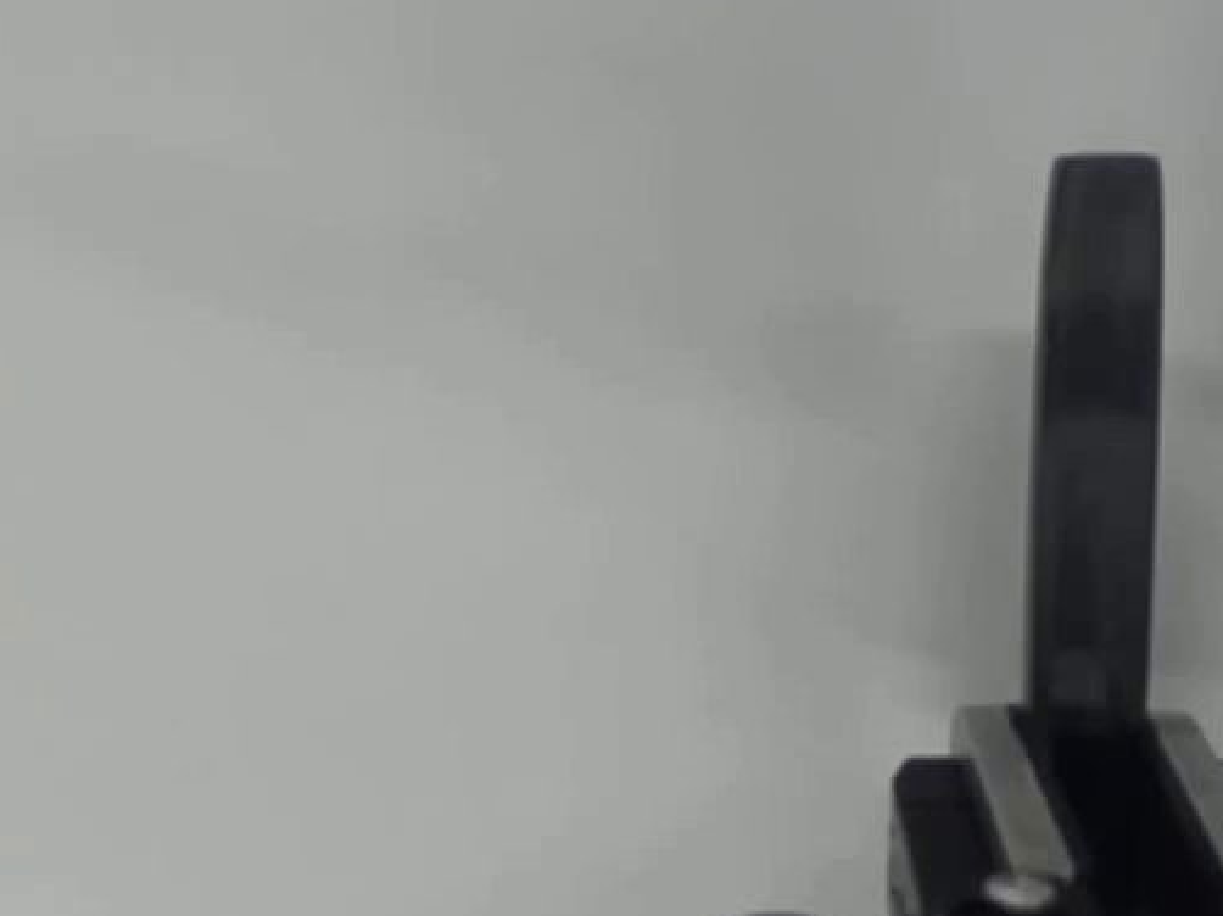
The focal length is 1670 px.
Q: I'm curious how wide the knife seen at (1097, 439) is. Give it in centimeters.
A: 1.2
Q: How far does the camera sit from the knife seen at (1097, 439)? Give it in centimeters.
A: 16.0
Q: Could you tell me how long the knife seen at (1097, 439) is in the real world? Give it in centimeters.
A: 5.3
